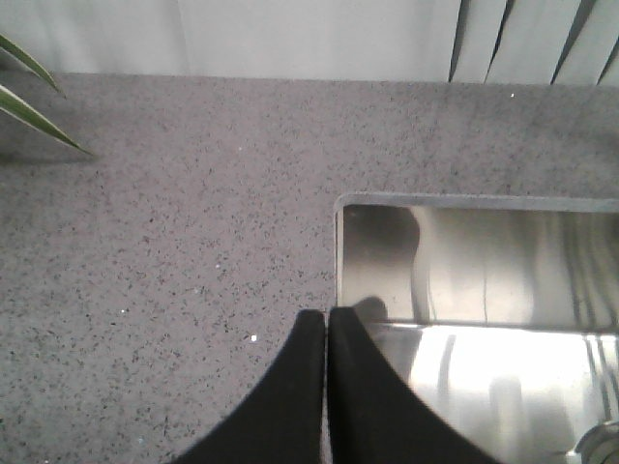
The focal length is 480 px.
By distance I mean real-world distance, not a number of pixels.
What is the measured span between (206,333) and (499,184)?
0.266 m

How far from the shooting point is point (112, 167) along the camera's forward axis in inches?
15.88

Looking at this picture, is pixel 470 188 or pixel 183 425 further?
pixel 470 188

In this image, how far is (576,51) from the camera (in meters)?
0.476

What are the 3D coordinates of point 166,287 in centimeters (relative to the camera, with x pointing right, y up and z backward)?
(-9.0, -5.1, -32.6)

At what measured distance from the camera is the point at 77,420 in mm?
268

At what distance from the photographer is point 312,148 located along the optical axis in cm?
42.6

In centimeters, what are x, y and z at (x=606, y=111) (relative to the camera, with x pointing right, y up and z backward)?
(30.3, 10.0, -47.0)

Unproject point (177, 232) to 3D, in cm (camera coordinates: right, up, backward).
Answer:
(-9.1, -1.5, -35.8)

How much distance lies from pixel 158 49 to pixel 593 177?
1.389 feet

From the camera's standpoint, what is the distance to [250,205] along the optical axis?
378mm

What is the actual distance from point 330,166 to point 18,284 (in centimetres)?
24.9

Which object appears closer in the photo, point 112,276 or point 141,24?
point 112,276

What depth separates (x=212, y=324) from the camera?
12.13 inches

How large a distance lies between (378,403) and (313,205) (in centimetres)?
30.7

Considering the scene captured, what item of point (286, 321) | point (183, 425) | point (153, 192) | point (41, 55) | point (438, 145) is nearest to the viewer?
point (183, 425)

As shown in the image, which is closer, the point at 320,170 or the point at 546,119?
the point at 320,170

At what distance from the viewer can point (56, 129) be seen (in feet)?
1.171

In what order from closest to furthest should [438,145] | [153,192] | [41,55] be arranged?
[153,192], [438,145], [41,55]

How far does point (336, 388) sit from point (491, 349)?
54.0 cm

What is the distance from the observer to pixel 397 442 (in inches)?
2.54

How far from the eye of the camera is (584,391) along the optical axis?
1.687 feet

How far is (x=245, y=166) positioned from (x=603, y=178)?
0.304 m
